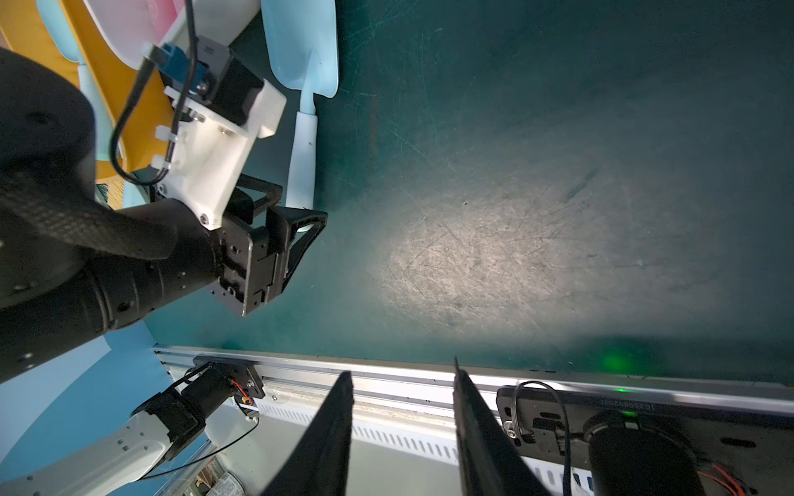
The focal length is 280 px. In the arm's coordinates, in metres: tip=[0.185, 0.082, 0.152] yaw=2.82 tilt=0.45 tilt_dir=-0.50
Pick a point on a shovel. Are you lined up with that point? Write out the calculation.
Shovel: pixel (299, 21)
Going straight down, the gripper lands at: (479, 236)
Error right in the picture ≈ -0.149 m
Error up in the picture ≈ 0.144 m
Picture right, in the arm's axes = (cos(yaw), sin(yaw)) = (cos(2.82), sin(2.82)) = (-0.949, 0.316)
Picture up, in the arm's axes = (-sin(yaw), cos(yaw)) = (-0.316, -0.949)
Move = error right × picture right + error up × picture up = -0.149 × (-0.949, 0.316) + 0.144 × (-0.316, -0.949) = (0.096, -0.184) m
New position = tip + move = (0.185, 0.082) + (0.096, -0.184) = (0.281, -0.102) m
Distance to move = √(0.096² + (-0.184)²) = 0.208 m
Lined up (within 0.02 m)? 0.208 ≥ 0.02, so no
